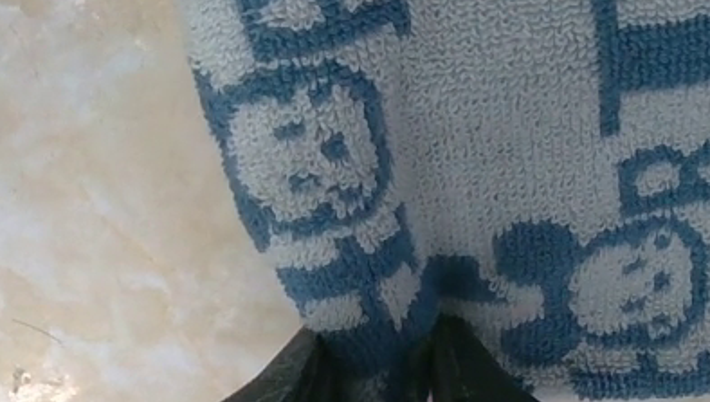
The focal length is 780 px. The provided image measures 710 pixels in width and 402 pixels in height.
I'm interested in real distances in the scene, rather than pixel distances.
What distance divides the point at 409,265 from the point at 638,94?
0.144 feet

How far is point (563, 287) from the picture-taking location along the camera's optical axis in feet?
0.423

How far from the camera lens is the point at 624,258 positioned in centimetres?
12.6

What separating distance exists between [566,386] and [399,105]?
0.200 feet

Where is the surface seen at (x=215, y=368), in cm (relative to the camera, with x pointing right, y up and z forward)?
(-2.7, -3.3, 15.6)

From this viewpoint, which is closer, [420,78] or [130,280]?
[420,78]

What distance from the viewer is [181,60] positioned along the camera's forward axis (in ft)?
0.431

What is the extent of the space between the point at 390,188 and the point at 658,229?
0.147ft

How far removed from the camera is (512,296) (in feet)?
0.427

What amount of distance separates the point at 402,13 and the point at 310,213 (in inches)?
1.27

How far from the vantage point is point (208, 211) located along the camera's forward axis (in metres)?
0.142

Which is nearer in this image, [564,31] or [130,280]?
[564,31]

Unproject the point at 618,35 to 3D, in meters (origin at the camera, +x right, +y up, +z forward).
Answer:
(0.039, 0.024, 0.112)

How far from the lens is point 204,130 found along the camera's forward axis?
13.6 centimetres

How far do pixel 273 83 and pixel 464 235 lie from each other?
0.129ft

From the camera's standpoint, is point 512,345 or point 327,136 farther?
point 512,345

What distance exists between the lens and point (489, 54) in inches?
4.50

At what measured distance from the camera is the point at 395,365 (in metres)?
0.130

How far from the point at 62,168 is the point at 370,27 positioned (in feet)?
0.207

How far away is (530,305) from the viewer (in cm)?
13.1

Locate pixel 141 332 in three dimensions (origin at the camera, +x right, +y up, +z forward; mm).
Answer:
(-41, -25, 152)
